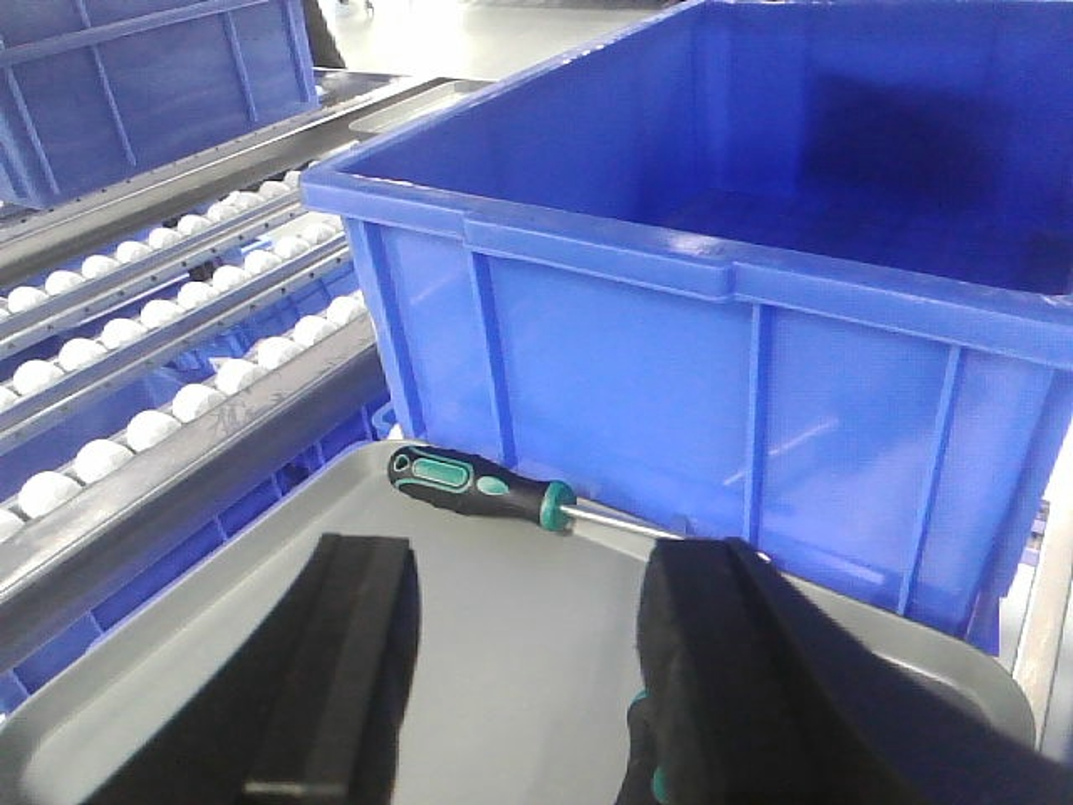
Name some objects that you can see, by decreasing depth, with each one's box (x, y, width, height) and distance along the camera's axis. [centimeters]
blue plastic bin: [0, 0, 317, 208]; 95.9 cm
roller conveyor rail: [0, 70, 453, 215]; 84.0 cm
roller conveyor rail: [0, 191, 303, 168]; 71.3 cm
roller conveyor rail: [0, 235, 349, 221]; 61.7 cm
green and black screwdriver: [387, 446, 295, 92]; 42.3 cm
roller conveyor rail: [0, 315, 386, 352]; 41.9 cm
blue plastic bin: [303, 2, 770, 640]; 28.0 cm

